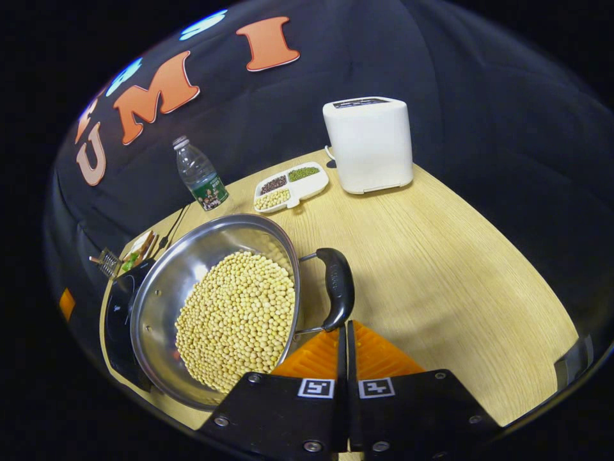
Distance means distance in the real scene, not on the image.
The distance separating the spot at (405,182) and the spot at (254,345) is roughly thirty-two centimetres.
Relative to the camera, the spot at (449,329) sits at a depth of twelve centimetres.
The spot at (254,345) is at a depth of eighteen centimetres.
The depth of the spot at (348,380) is seven centimetres.
Seen from the camera, the spot at (405,182) lies at a depth of twenty-eight centimetres.
As the crow flies, the spot at (449,329) to the spot at (364,189) is twenty-five centimetres.
The camera is separated from the spot at (250,347) by seventeen centimetres.
